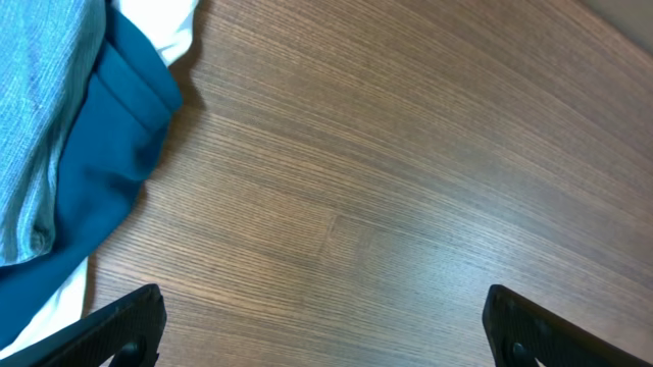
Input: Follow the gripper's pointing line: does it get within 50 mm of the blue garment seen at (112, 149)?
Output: no
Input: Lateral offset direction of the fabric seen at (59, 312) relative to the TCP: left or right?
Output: That's left.
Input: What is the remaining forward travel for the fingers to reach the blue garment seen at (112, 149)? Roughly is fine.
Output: I'd say 11 cm.
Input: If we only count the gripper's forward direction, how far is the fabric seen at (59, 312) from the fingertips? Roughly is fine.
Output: 9 cm in the pointing direction.
